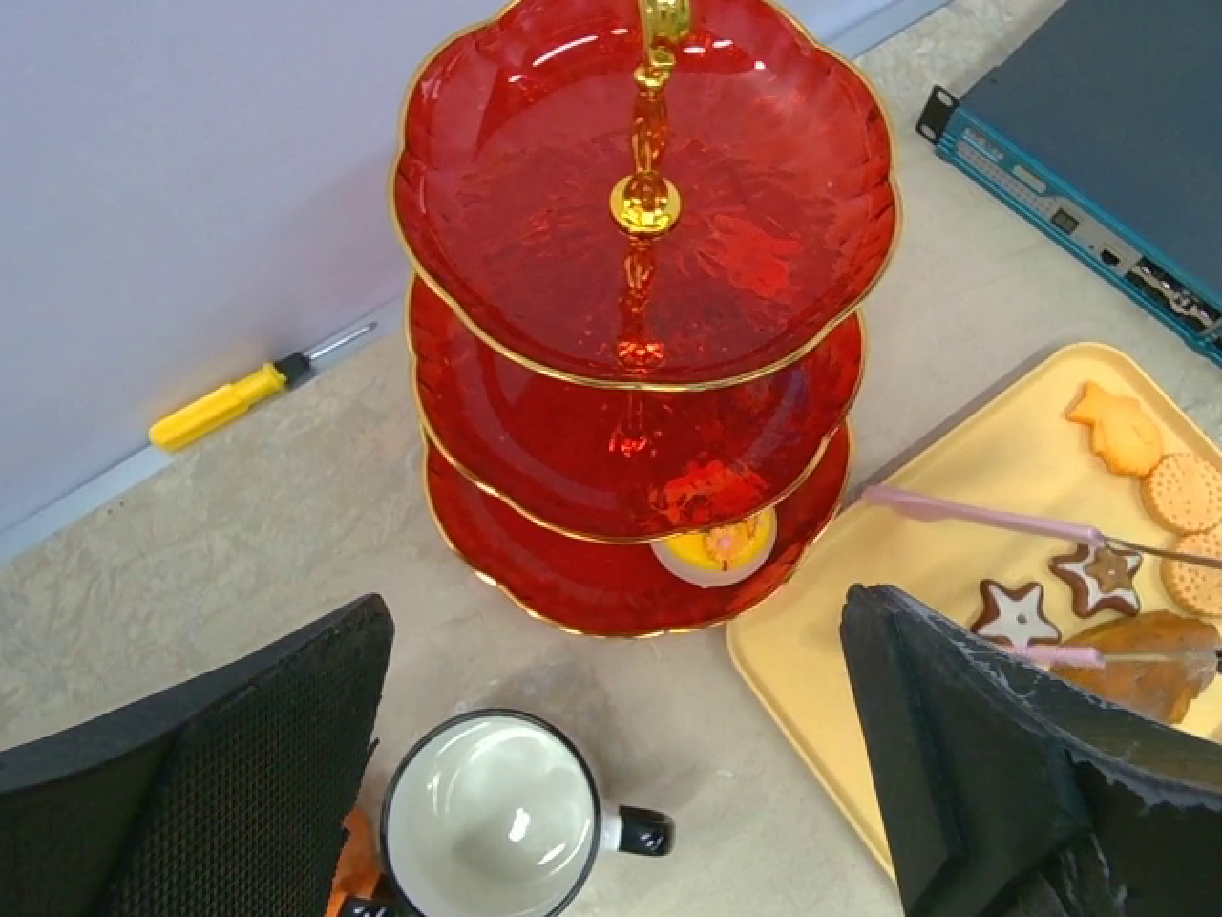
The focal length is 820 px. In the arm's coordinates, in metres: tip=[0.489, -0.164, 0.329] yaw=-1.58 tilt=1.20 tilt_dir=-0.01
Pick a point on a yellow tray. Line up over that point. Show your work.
Yellow tray: pixel (1012, 459)
Where the gripper would land: (647, 721)
Offset right in the image ≈ 0.214 m
Offset up in the image ≈ 0.149 m
Image right, in the arm's axes = (cos(yaw), sin(yaw)) = (cos(-1.58), sin(-1.58)) = (-0.009, -1.000)
Image up, in the arm's axes = (-sin(yaw), cos(yaw)) = (1.000, -0.009)
Move = offset right · image right + offset up · image up = 0.214 · (-0.009, -1.000) + 0.149 · (1.000, -0.009) = (0.147, -0.215) m
Target = tip + move = (0.489, -0.164) + (0.147, -0.215) = (0.636, -0.379) m
Length of the move = √(0.147² + (-0.215)²) = 0.260 m
Lined up already (within 0.02 m)? 0.260 ≥ 0.02, so no
